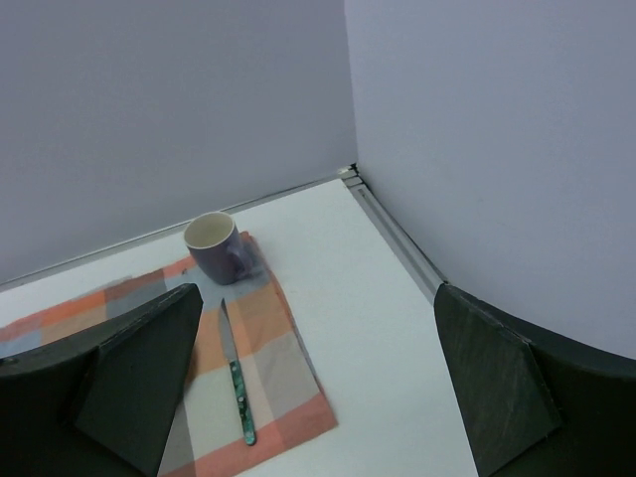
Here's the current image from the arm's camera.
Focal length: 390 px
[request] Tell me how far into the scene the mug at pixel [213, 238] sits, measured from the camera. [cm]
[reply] 62.3
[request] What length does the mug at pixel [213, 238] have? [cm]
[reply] 11.7
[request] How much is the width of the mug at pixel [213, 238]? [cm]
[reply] 7.6
